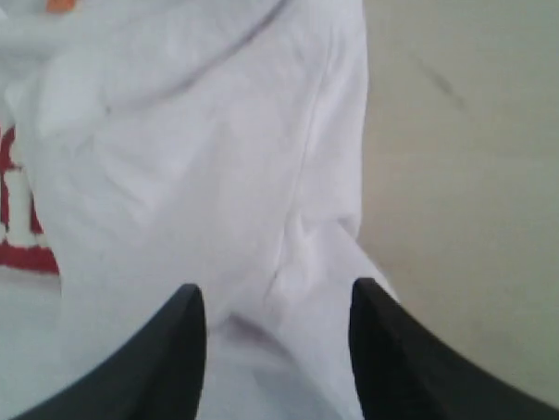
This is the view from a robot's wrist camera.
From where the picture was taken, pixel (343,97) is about 183 mm away.
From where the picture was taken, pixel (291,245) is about 173 mm away.
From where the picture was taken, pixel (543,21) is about 164 mm away.
